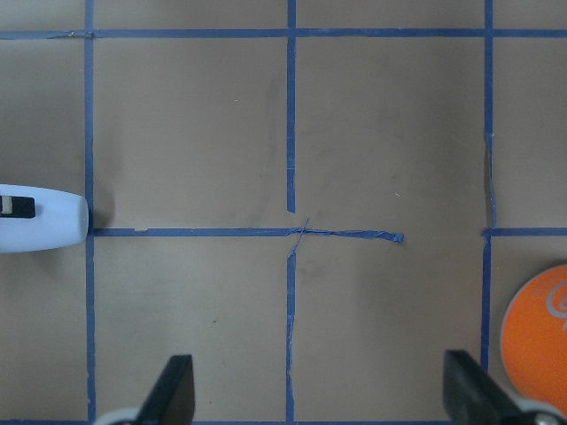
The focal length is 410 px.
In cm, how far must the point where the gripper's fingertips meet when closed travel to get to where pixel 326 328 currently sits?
35.7

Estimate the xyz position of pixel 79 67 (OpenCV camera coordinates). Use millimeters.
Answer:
(-247, -176, 493)

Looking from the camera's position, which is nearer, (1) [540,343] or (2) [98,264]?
(1) [540,343]

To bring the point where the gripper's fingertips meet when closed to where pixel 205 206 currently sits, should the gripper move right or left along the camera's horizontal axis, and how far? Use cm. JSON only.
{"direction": "left", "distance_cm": 10.9}

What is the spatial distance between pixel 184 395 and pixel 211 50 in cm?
44.4

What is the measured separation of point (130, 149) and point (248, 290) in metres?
0.223

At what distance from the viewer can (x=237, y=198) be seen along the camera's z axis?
0.499 metres

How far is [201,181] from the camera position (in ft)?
1.635

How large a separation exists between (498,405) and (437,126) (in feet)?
1.428

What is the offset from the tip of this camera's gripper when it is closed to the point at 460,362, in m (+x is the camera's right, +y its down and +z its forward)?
(0.045, -0.009, -0.027)

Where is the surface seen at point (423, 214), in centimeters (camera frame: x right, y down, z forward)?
(16.9, 0.1, 50.0)

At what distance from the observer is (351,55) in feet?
1.617

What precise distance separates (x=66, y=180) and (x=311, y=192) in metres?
0.298

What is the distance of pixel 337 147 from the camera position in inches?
19.57

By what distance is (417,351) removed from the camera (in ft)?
1.662

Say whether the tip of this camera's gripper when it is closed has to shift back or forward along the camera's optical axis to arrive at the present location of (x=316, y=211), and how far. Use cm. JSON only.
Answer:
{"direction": "forward", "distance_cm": 34.0}

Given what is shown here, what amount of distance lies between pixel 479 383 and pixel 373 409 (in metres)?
0.438

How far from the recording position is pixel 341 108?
49.5 centimetres

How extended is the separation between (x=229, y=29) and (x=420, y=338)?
0.441 m

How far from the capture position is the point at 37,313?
19.86 inches

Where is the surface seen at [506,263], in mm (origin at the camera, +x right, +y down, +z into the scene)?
(271, 60, 502)

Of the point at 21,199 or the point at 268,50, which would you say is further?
the point at 268,50

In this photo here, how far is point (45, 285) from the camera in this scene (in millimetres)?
503

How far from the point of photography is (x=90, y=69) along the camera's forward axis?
493mm

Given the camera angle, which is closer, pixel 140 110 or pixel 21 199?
pixel 21 199
